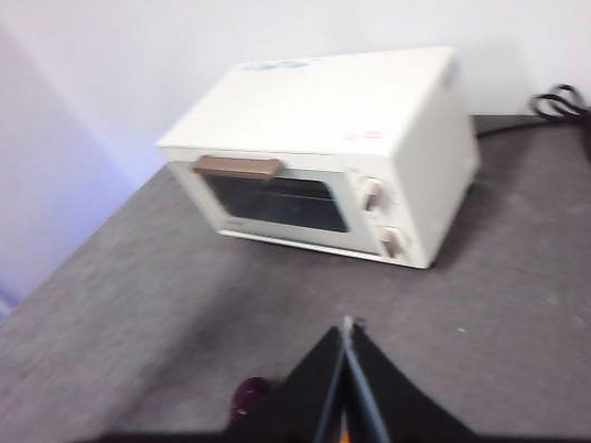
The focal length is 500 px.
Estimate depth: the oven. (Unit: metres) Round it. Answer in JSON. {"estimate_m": 0.53}
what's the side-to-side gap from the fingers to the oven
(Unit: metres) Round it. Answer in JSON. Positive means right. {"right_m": -0.02}
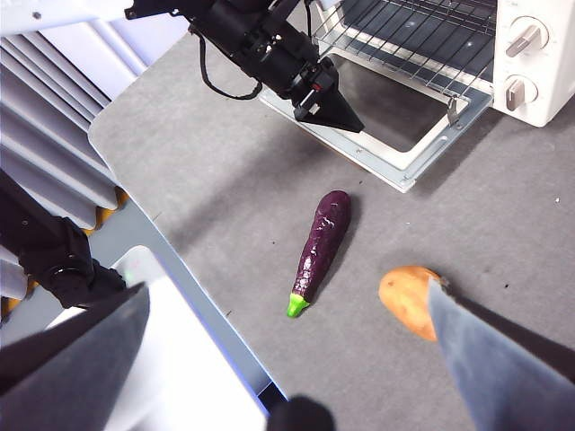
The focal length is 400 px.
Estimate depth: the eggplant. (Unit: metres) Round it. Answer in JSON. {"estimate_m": 0.49}
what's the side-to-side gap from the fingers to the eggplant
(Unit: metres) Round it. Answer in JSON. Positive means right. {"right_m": 0.04}
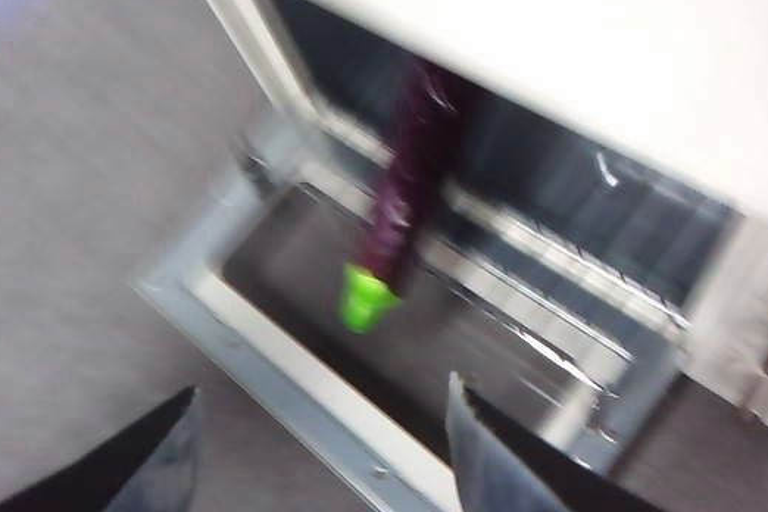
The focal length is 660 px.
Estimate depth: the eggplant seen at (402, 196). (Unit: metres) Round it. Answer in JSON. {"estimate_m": 0.34}
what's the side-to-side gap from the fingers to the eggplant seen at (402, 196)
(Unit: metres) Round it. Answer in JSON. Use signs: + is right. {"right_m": 0.04}
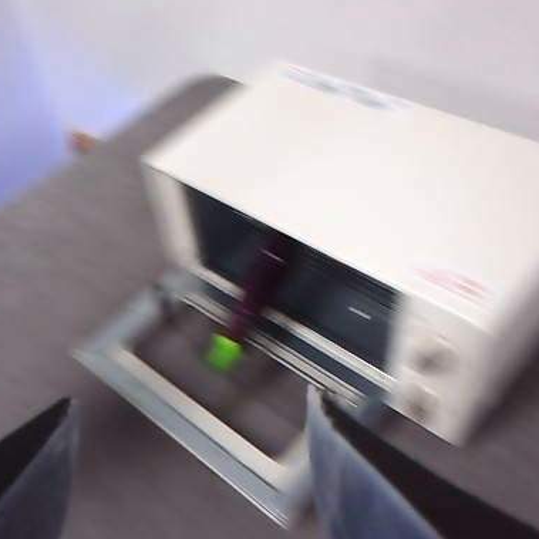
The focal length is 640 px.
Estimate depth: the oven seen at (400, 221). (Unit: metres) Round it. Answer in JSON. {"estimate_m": 0.51}
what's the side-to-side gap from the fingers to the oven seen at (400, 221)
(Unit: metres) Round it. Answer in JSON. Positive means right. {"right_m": 0.16}
